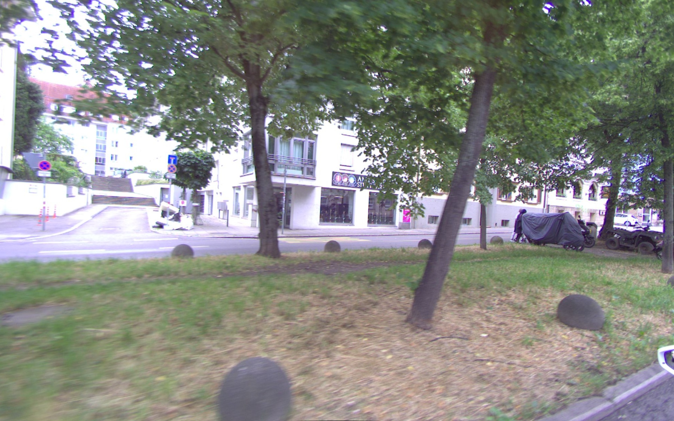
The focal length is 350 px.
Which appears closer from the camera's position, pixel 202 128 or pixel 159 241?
pixel 202 128

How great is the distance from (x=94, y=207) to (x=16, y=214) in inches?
322

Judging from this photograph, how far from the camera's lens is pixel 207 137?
686cm

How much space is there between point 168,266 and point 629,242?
16864 mm

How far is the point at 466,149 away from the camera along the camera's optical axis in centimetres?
365

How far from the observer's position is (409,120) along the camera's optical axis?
481 cm

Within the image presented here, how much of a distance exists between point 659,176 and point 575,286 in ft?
15.3

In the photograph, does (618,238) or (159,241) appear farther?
(618,238)

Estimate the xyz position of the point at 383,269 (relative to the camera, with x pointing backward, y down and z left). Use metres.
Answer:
(-6.49, 1.03, -0.83)

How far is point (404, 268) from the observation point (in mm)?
6460

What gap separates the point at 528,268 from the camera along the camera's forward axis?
6.81 meters

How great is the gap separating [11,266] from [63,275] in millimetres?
1375

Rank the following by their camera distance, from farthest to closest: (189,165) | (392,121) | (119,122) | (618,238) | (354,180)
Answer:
(354,180)
(189,165)
(618,238)
(119,122)
(392,121)

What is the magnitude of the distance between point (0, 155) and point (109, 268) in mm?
26331

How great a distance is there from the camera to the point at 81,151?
7446 centimetres

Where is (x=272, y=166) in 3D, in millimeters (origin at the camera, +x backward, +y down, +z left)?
(-17715, -2282, 3429)

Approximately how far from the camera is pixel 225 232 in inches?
612

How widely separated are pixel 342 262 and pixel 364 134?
3.14 meters

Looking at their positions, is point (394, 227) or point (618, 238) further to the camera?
point (394, 227)

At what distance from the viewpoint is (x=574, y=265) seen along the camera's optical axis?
296 inches

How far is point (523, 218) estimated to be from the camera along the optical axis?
14.6m

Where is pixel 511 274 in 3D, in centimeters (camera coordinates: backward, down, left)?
(-637, 108, -318)

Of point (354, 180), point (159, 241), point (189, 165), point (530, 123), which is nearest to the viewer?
point (530, 123)
